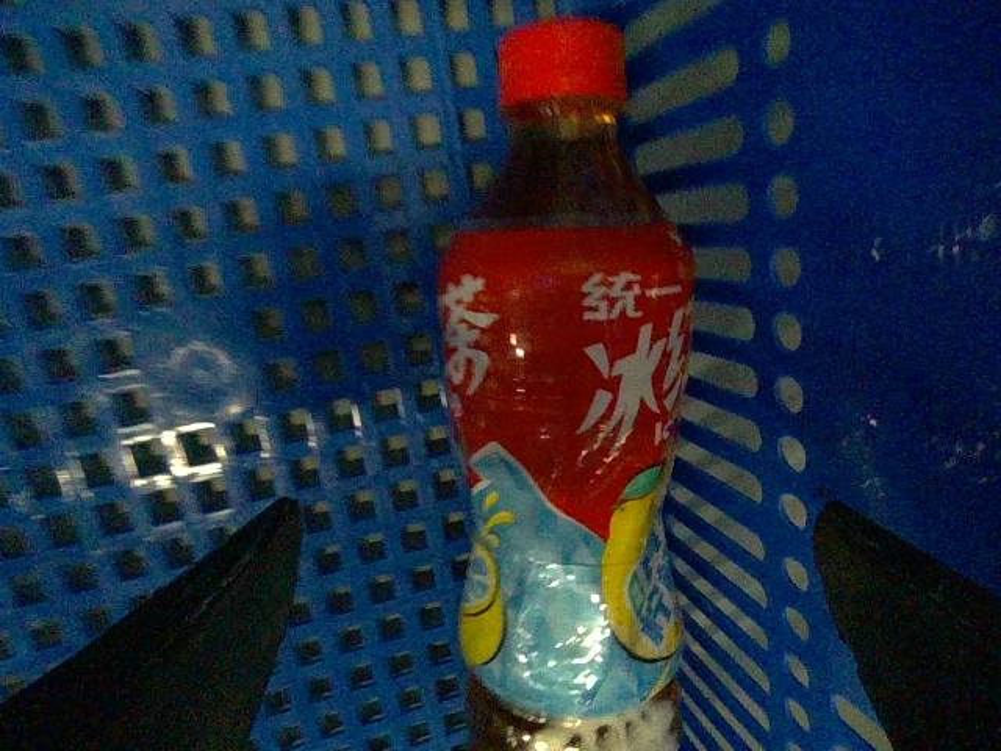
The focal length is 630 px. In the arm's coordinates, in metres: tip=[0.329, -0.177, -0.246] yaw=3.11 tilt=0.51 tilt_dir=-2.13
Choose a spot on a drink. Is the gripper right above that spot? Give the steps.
Drink: at (566, 391)
Spot straight below the gripper: (475, 456)
Error right in the image ≈ 0.016 m
Error up in the image ≈ 0.018 m
Image right, in the arm's axes = (cos(yaw), sin(yaw)) = (cos(3.11), sin(3.11)) = (-1.000, 0.032)
Image up, in the arm's axes = (-sin(yaw), cos(yaw)) = (-0.032, -1.000)
Move = error right × image right + error up × image up = 0.016 × (-1.000, 0.032) + 0.018 × (-0.032, -1.000) = (-0.017, -0.017) m
Target = tip + move = (0.329, -0.177) + (-0.017, -0.017) = (0.312, -0.194) m
Distance to move = √((-0.017)² + (-0.017)²) = 0.024 m
Lined up (within 0.02 m)? 0.024 ≥ 0.02, so no
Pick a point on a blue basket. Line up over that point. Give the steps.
Blue basket: at (186, 313)
Spot straight below the gripper: (475, 456)
Error right in the image ≈ -0.070 m
Error up in the image ≈ 0.034 m
Image right, in the arm's axes = (cos(yaw), sin(yaw)) = (cos(3.11), sin(3.11)) = (-1.000, 0.032)
Image up, in the arm's axes = (-sin(yaw), cos(yaw)) = (-0.032, -1.000)
Move = error right × image right + error up × image up = -0.070 × (-1.000, 0.032) + 0.034 × (-0.032, -1.000) = (0.069, -0.036) m
Target = tip + move = (0.329, -0.177) + (0.069, -0.036) = (0.398, -0.213) m
Distance to move = √(0.069² + (-0.036)²) = 0.078 m
Lined up to begin with (within 0.02 m)? 0.078 ≥ 0.02, so no
